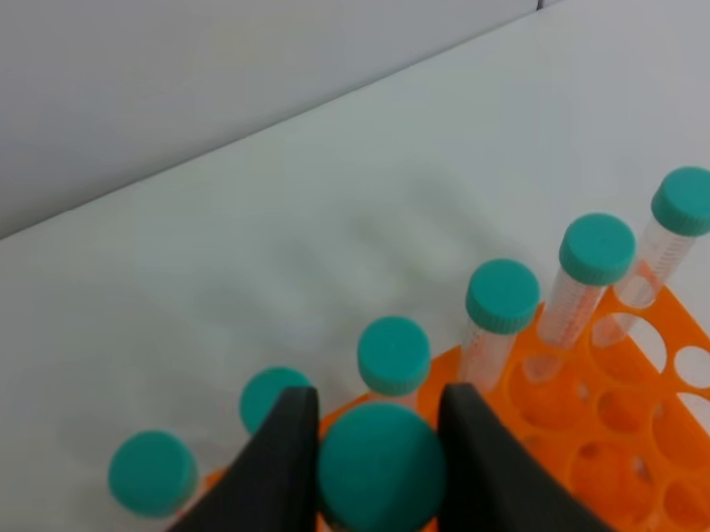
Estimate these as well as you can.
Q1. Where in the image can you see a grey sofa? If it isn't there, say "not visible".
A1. not visible

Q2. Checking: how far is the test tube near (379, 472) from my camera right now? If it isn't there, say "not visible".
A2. I'd estimate 4.0 inches.

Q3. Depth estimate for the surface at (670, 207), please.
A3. The camera is 8.5 inches from the surface at (670, 207).

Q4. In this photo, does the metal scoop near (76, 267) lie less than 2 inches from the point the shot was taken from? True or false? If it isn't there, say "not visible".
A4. not visible

